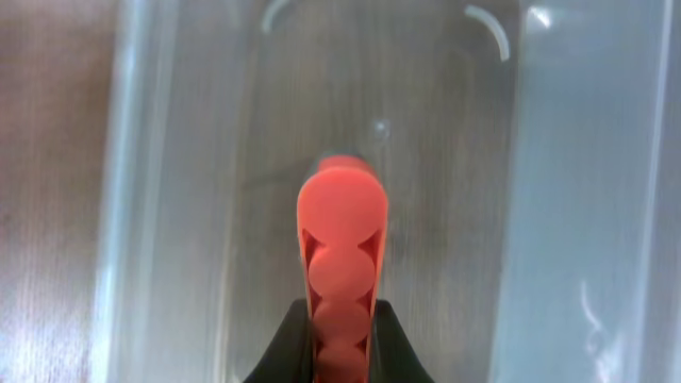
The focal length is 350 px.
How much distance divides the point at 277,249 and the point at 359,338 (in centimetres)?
13.8

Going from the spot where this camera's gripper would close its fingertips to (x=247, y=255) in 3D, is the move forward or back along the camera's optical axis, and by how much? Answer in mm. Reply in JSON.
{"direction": "forward", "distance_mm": 106}

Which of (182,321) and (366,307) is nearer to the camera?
(366,307)

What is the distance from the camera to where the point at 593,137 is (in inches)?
8.51

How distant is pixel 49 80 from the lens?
196mm

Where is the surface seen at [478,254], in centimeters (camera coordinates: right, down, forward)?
(8.6, 4.0, 21.1)

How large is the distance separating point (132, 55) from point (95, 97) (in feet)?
0.10

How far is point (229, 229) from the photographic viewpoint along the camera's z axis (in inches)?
7.90

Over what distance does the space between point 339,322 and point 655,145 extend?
25.6 centimetres

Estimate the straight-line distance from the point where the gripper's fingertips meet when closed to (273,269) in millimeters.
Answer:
114

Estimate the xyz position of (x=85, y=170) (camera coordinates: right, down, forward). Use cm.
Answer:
(-14.5, -1.1, 19.7)

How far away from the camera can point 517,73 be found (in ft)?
0.70

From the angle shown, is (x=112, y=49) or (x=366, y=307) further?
(x=112, y=49)

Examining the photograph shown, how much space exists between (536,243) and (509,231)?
0.02 m

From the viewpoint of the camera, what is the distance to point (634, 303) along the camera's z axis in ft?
0.71

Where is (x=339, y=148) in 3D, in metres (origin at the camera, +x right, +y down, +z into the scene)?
(0.002, -0.025, 0.206)

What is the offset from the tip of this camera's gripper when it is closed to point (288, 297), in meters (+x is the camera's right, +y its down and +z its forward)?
(-0.028, 0.028, 0.108)

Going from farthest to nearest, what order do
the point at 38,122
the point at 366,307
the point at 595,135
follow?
the point at 595,135, the point at 38,122, the point at 366,307

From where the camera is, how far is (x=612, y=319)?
0.21m

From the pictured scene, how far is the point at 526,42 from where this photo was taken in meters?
0.21

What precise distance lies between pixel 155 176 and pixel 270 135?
2.76 inches

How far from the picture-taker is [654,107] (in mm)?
219

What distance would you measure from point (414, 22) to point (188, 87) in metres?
0.14

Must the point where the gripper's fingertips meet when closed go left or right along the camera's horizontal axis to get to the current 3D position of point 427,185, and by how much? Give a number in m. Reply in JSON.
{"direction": "right", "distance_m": 0.055}

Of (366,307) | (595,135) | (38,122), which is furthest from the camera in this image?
(595,135)

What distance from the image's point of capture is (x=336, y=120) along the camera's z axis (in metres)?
0.21
